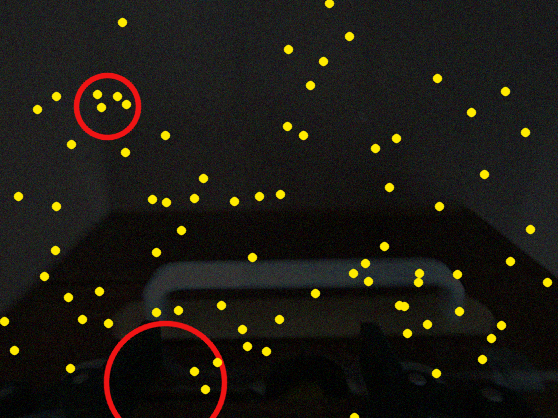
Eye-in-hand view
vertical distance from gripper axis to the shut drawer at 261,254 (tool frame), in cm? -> up: 2.4
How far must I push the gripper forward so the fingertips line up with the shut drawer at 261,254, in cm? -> 9.1
